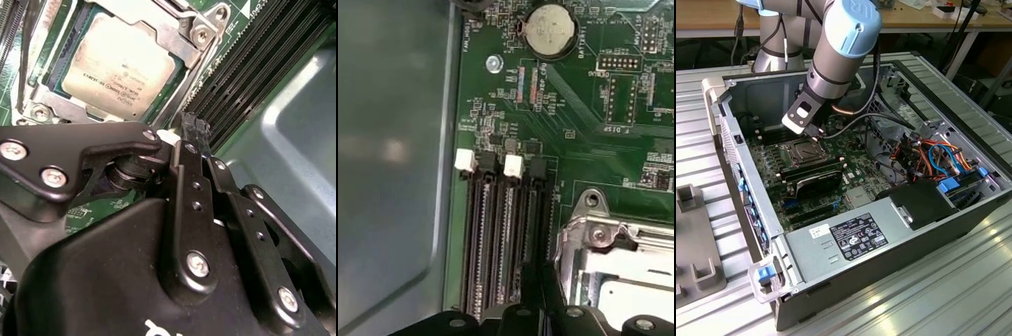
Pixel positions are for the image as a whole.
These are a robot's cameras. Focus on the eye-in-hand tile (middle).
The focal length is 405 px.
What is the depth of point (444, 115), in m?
0.173
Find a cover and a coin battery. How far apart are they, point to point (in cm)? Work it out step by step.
Cover: at (651, 249), depth ~ 15.0 cm
Coin battery: at (551, 29), depth ~ 15.8 cm
Offset in the image plane ~ 9.2 cm
Depth offset = 15.8 - 15.0 = 0.8 cm
Straight-line distance = sqrt(offset in the image plane**2 + depth offset**2) = sqrt(9.2**2 + 0.8**2) = 9.2 cm
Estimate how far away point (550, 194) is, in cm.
16.5
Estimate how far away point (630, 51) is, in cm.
15.5
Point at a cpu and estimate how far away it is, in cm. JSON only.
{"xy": [666, 292], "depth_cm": 14.8}
